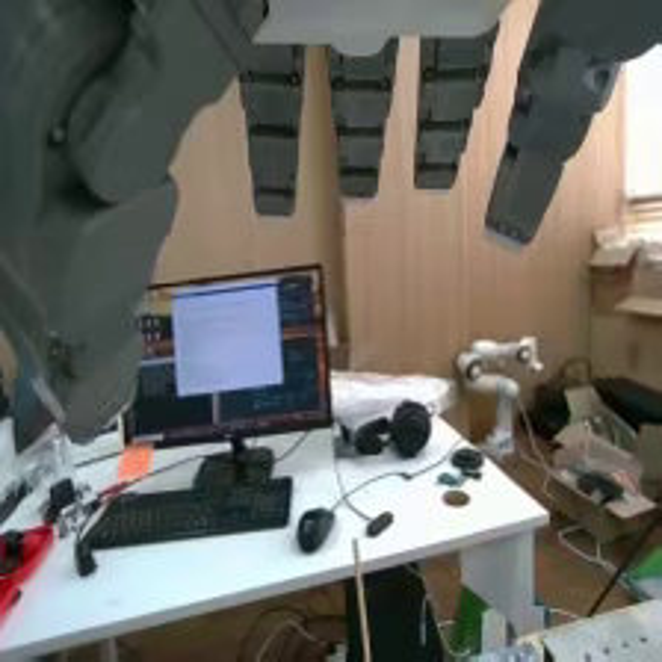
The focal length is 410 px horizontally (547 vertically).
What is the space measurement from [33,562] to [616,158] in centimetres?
360.9

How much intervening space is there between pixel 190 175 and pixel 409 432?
198.7cm

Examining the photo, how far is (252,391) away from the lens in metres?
1.030

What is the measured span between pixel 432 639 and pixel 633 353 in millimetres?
2454

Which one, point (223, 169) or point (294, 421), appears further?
point (223, 169)

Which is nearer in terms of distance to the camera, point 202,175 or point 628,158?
point 202,175

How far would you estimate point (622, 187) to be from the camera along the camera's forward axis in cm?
293.4

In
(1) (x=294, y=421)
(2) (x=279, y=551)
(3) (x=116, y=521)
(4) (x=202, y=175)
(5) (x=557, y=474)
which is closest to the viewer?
(2) (x=279, y=551)

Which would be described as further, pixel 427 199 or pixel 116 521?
pixel 427 199

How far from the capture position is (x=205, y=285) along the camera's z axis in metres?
1.033

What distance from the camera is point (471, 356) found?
8.295 feet

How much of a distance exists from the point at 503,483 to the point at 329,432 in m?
0.508

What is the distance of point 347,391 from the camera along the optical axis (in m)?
1.126

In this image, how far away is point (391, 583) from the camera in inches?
39.24

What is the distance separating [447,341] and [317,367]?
180.8 centimetres

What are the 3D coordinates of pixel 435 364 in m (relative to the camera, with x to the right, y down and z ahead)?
(0.659, 0.174, 2.653)

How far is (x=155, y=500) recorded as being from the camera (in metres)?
0.942

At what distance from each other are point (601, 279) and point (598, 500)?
1.474 metres

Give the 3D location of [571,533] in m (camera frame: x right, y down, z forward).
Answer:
(1.183, 0.768, 2.007)

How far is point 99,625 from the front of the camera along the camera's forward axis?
0.654 meters

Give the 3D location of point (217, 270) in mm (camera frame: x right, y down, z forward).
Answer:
(-732, -277, 2512)

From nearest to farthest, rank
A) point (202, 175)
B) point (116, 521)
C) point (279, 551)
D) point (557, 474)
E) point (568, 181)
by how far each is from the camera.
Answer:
point (279, 551)
point (116, 521)
point (557, 474)
point (202, 175)
point (568, 181)

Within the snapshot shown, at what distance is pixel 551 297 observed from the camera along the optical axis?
2.863 m
